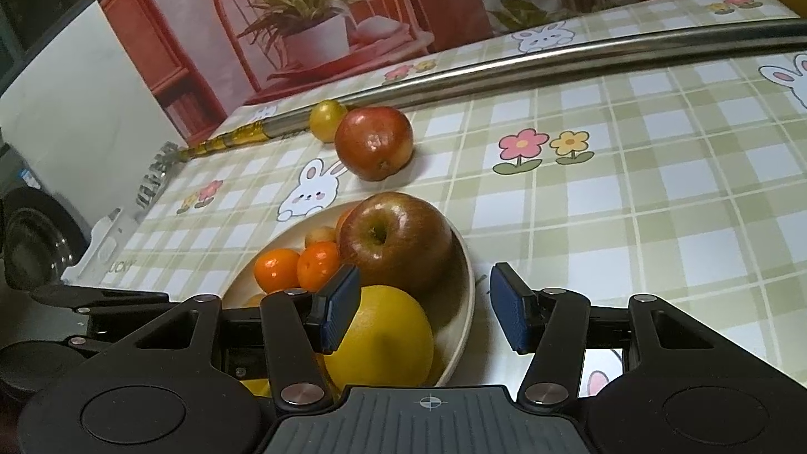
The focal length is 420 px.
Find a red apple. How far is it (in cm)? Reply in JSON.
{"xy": [375, 139], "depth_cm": 34.4}
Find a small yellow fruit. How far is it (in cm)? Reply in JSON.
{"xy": [325, 116], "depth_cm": 44.3}
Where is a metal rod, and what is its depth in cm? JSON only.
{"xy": [755, 36], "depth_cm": 27.9}
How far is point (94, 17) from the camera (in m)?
1.012
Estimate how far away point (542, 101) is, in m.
0.365
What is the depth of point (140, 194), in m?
0.688
